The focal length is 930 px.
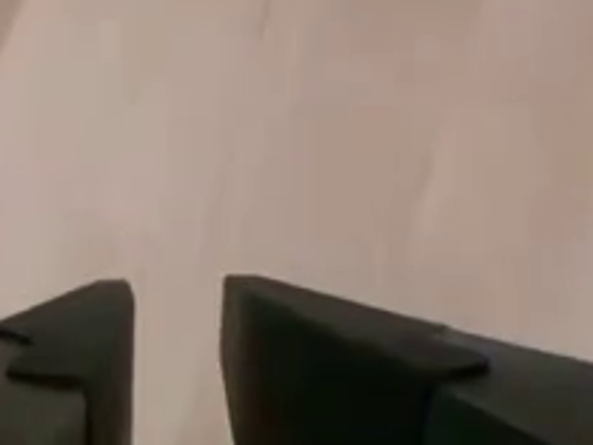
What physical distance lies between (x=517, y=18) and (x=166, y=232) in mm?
141

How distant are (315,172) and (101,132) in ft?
0.225

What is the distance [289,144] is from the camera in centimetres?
30.0

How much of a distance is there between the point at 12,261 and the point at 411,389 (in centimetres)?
22.6

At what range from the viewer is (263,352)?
0.092 meters

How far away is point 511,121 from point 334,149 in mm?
60

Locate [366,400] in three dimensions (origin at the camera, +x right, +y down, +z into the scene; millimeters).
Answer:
(5, 13, 74)

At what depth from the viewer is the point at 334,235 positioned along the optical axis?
0.974 ft

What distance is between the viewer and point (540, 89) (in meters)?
0.327

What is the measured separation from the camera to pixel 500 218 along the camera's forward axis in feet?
1.025

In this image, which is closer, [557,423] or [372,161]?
[557,423]

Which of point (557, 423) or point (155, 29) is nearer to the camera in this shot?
point (557, 423)

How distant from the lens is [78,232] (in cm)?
28.0

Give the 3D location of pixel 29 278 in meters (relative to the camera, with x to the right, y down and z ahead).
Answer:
(-0.081, 0.017, 0.273)

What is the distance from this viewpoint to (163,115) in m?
0.292

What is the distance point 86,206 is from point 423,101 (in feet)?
0.377

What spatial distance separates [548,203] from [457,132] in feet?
0.117

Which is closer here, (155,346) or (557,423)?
(557,423)

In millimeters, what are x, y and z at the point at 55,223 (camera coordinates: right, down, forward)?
(-74, 1, 279)

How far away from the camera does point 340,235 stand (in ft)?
0.975

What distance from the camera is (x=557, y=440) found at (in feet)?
0.182
